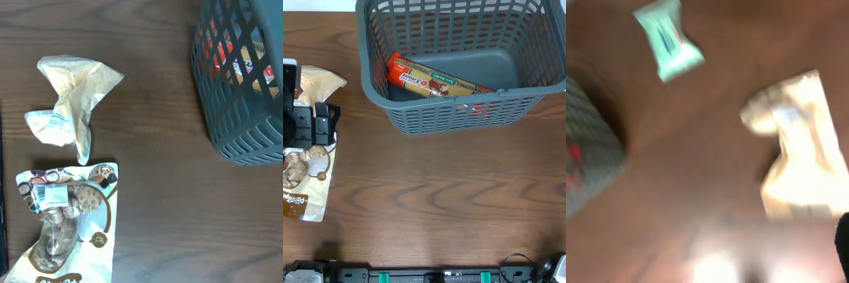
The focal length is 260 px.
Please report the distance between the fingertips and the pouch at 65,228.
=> Looks like 11.3 inches.
